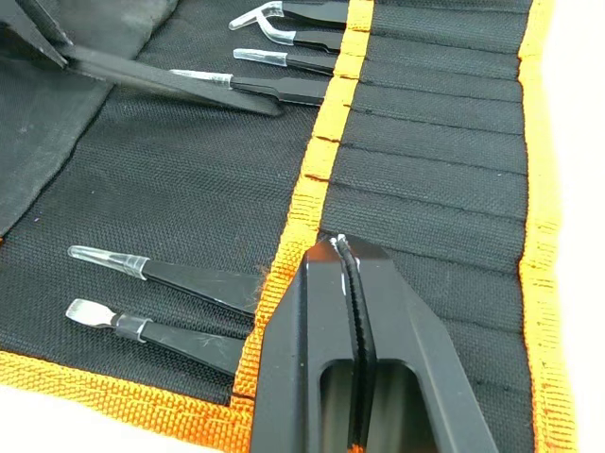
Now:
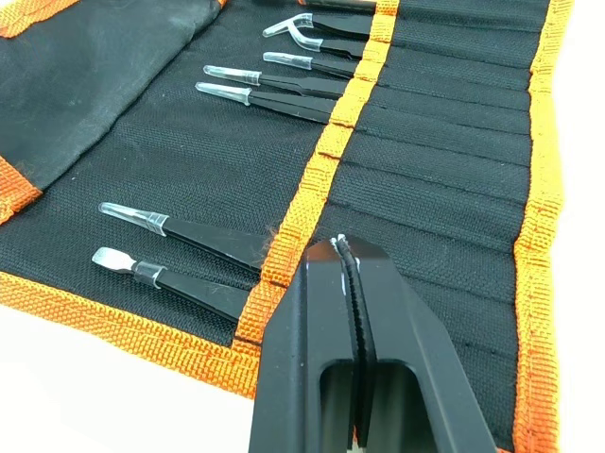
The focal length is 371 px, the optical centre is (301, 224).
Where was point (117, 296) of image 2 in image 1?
[98, 358]
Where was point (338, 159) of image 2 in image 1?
[327, 182]
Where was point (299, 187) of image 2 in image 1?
[288, 218]
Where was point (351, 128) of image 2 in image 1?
[336, 142]
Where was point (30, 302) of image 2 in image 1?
[1, 378]
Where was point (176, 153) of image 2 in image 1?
[147, 183]
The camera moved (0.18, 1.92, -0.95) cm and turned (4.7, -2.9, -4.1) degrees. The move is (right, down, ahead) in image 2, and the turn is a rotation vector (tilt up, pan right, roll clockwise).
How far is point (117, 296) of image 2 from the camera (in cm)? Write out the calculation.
In image 1: (98, 358)
Lens distortion: small
Corrected for the turn = (98, 358) rotated by (-4.7, 2.9, 4.1) degrees = (106, 375)
Shift in y = 375 − 296 = 79 px
Pixels from centre = 375 − 224 = 151 px
Depth = (focal length × move down − pixels from centre × move ahead) / shift = (371 × 1.92 − 151 × (-0.95)) / 79 = (712.32 − (-143.45)) / 79 = 855.77 / 79 = 10.8 cm
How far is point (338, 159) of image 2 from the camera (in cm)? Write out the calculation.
In image 1: (327, 182)
Lens distortion: small
Corrected for the turn = (327, 182) rotated by (-4.7, 2.9, 4.1) degrees = (348, 215)
Shift in y = 215 − 159 = 56 px
Pixels from centre = 215 − 224 = -9 px
Depth = (focal length × move down − pixels from centre × move ahead) / shift = (371 × 1.92 − (-9) × (-0.95)) / 56 = (712.32 − 8.55) / 56 = 703.77 / 56 = 12.6 cm
